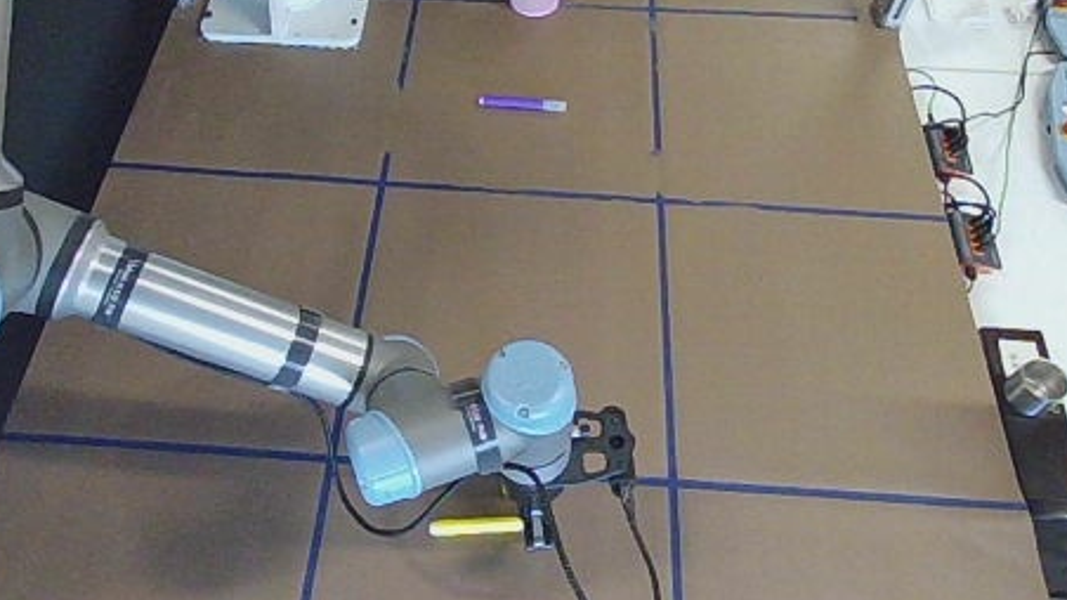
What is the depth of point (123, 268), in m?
0.746
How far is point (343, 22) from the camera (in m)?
1.423
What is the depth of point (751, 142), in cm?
130.2
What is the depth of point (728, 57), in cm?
140.1
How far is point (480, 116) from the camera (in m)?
1.325
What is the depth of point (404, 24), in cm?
144.5
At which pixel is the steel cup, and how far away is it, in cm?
(1032, 386), 108.2 cm
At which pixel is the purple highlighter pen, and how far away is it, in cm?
(546, 105), 133.8 cm
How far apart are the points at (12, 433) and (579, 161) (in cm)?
81.2
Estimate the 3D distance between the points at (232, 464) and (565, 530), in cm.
39.3
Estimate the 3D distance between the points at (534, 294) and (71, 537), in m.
0.610
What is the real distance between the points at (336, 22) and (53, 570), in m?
0.875
